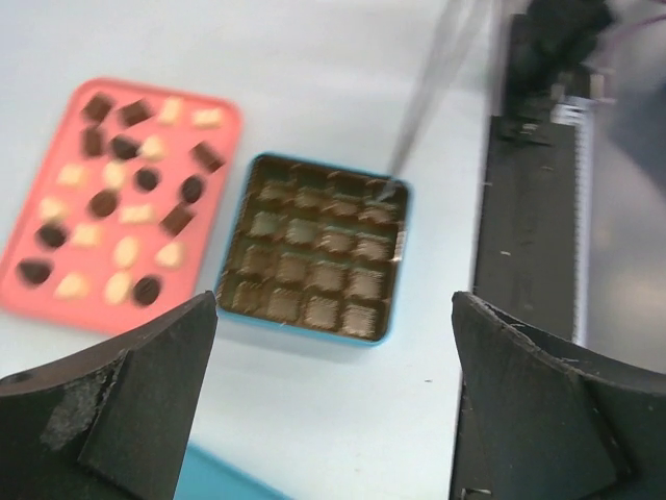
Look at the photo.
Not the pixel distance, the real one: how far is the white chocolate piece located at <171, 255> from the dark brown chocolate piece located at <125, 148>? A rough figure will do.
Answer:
About 15 cm, straight-line.
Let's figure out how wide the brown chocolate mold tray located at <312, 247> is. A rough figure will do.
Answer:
I'd put it at 18 cm.
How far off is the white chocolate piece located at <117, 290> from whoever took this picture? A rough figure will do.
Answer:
Roughly 45 cm from the viewpoint.
